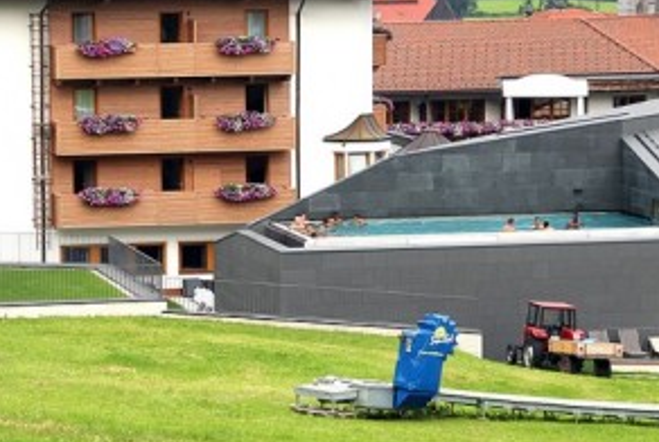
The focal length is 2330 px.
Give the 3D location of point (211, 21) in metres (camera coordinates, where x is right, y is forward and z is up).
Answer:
(-3.38, 66.11, 5.69)

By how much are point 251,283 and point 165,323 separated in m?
7.48

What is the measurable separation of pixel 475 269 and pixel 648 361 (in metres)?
5.57

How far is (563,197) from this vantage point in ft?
195

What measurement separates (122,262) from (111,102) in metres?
6.22

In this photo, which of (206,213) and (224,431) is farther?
(206,213)

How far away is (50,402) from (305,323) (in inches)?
766

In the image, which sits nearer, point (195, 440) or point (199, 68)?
point (195, 440)

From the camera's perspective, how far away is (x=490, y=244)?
173ft

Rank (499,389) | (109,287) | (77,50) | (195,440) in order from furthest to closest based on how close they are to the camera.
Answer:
1. (77,50)
2. (109,287)
3. (499,389)
4. (195,440)

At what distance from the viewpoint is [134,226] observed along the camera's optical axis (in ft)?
214

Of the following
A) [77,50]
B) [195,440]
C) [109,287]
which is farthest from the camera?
[77,50]

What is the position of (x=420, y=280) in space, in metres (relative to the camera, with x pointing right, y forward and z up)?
(2.06, 52.66, -1.35)

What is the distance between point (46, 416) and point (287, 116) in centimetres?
3862

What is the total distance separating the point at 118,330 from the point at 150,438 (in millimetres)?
16927

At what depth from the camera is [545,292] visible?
173 feet

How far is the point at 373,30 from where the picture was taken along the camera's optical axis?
69659 mm

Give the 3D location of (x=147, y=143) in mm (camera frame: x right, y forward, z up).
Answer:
(-5092, 65050, 2181)

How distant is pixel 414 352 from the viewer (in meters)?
32.7

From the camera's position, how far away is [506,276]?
52.8 meters

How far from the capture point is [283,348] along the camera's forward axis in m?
42.3

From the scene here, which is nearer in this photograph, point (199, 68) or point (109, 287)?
point (109, 287)

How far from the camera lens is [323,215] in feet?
193
